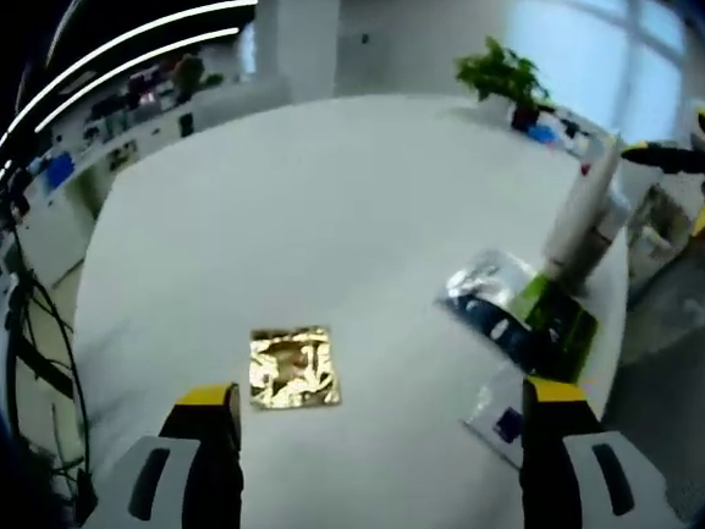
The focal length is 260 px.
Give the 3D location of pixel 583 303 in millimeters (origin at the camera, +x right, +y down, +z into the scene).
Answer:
(255, 41, 200)

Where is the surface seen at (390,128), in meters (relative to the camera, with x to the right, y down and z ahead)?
(0.091, -0.345, 0.590)

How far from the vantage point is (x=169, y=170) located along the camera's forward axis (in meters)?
0.475

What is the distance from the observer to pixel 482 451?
12.1cm

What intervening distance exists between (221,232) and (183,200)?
15.4cm

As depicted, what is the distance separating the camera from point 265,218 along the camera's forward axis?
0.303 m

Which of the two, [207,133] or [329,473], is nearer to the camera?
[329,473]

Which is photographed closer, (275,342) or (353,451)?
(353,451)

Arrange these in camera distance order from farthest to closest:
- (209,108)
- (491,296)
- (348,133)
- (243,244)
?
1. (209,108)
2. (348,133)
3. (243,244)
4. (491,296)

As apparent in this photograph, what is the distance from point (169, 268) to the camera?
0.246 m

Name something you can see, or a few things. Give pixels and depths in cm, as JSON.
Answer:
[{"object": "broad white tabletop", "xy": [359, 230], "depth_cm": 28.3}, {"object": "upright white tube", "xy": [582, 224], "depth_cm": 16.2}, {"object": "crumpled gold foil sachet", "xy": [295, 365], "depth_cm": 17.3}, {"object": "potted plant", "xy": [506, 77], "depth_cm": 63.7}, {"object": "small white packet", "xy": [499, 419], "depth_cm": 13.6}]

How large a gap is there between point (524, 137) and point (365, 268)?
91.4 cm

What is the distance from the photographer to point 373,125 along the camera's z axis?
0.611 m

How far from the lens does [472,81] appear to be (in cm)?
73.5

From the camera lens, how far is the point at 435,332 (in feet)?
0.626

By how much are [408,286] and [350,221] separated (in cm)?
11.1

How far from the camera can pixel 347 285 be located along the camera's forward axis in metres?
0.228

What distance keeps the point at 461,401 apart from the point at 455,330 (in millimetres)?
60
